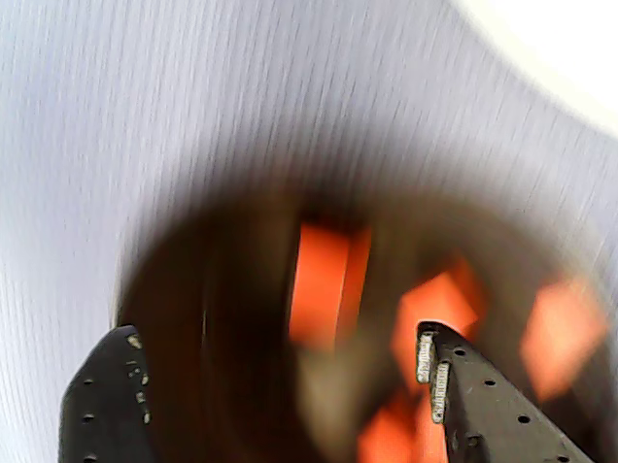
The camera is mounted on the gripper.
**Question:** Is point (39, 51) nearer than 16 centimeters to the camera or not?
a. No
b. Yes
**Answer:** a

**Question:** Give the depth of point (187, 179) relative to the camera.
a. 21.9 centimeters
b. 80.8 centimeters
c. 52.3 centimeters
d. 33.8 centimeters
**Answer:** a

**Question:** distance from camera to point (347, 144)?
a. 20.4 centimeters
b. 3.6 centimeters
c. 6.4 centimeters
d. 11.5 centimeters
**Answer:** a

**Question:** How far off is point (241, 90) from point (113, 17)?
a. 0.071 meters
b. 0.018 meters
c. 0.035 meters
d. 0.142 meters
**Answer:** a

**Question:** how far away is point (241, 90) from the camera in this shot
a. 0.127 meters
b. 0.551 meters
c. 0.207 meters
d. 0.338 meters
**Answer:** c

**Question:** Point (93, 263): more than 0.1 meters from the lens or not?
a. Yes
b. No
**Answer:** a

